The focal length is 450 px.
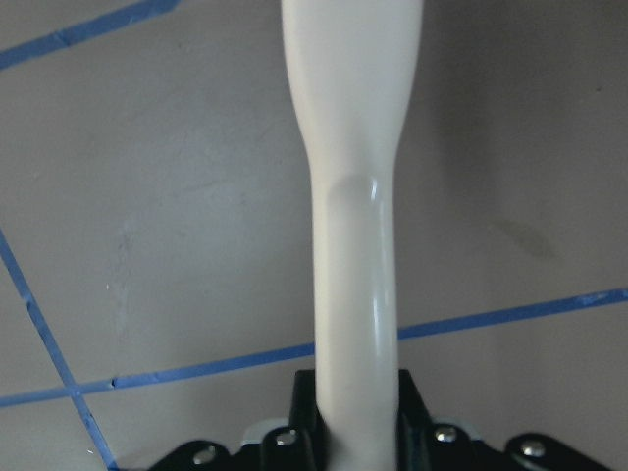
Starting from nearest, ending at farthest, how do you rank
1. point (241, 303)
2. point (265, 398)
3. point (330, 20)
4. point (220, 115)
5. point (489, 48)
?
point (330, 20) < point (489, 48) < point (220, 115) < point (241, 303) < point (265, 398)

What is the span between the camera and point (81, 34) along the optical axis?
26.7 cm

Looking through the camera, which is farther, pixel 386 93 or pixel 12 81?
pixel 12 81

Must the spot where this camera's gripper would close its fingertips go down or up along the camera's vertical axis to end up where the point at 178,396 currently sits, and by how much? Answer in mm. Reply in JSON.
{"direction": "down", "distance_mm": 63}

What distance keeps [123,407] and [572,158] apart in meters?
0.36

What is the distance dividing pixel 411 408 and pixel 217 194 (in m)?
0.20

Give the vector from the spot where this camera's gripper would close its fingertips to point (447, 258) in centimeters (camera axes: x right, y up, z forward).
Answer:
(7.0, 4.4, 12.6)

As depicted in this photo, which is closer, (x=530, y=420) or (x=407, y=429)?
(x=407, y=429)

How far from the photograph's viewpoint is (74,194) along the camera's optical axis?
29.9 cm

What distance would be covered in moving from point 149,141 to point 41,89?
0.239ft

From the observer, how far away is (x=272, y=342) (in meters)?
0.32

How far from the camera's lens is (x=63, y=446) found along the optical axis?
0.37 meters

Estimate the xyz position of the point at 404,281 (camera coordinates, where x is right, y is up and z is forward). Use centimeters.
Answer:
(5.7, -2.8, 29.4)

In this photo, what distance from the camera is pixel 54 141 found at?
0.29m

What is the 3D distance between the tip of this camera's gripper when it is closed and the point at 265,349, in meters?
0.17

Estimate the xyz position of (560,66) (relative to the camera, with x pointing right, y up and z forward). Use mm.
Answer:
(132, 93, 245)

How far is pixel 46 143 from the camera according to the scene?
11.42 inches

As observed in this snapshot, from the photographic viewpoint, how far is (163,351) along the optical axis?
1.088 ft

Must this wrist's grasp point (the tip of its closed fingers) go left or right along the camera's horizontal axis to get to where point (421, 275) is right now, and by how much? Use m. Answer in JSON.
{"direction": "right", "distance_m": 0.055}

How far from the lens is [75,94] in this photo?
0.912 ft

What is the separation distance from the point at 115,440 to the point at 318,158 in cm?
34.0

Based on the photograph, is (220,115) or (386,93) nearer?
(386,93)

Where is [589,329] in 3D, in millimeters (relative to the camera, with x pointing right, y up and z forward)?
(175, -59, 292)

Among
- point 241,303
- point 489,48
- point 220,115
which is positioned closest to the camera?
point 489,48

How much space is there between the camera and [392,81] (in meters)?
0.12

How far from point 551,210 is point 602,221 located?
31 mm

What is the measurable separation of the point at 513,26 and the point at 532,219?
109 millimetres
